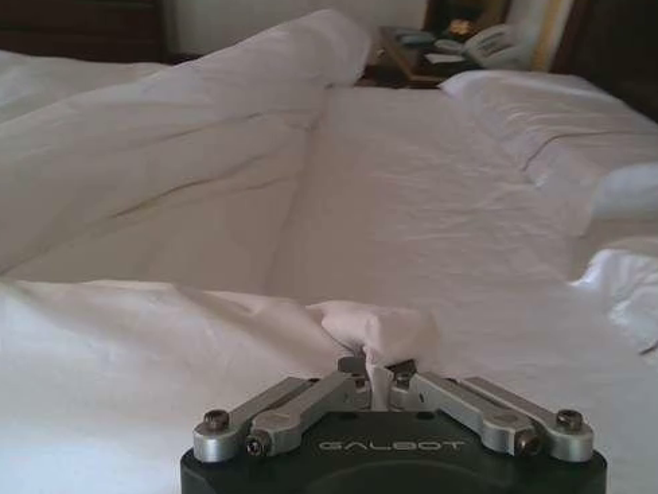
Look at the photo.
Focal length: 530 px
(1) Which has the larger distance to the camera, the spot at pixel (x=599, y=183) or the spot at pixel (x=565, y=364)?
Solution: the spot at pixel (x=599, y=183)
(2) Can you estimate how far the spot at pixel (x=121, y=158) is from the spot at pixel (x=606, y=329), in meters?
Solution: 0.726 m
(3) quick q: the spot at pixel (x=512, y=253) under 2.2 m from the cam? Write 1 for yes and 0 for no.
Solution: 1
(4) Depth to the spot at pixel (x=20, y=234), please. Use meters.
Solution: 0.571 m
